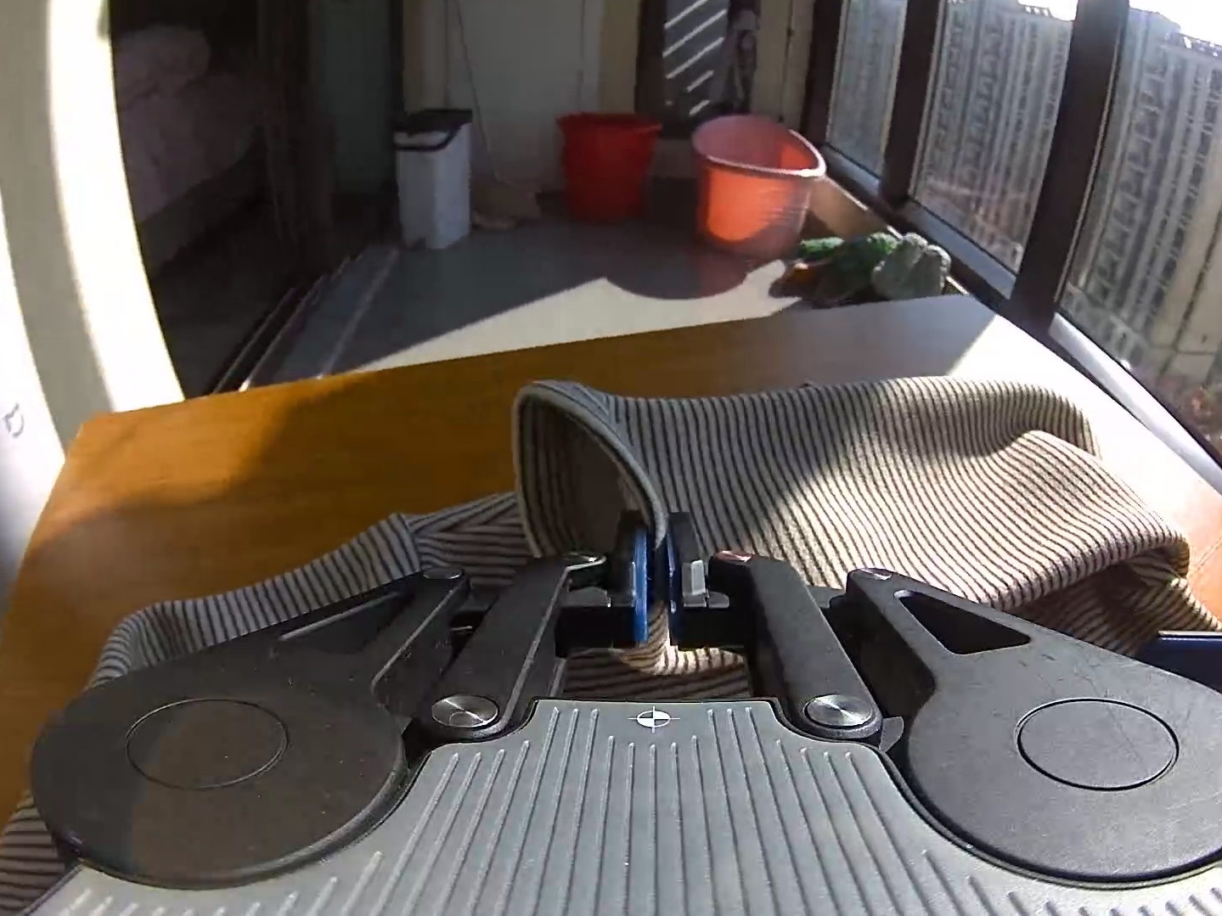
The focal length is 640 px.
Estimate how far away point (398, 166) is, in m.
1.623
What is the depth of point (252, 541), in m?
0.198
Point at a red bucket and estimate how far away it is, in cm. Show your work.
Location: (608, 151)
Opposite edges: (563, 166), (649, 166)
Size in pixels = 649 - 563 = 86 px
Physical size ≈ 27.2 cm
Distance = focal length × physical size / size in pixels = 640 × 27.2 / 86 = 202.4 cm
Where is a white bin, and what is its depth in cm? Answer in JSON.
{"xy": [429, 143], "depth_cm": 156.7}
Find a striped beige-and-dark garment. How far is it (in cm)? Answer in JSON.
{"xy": [981, 492], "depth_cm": 19.2}
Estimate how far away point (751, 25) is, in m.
1.990
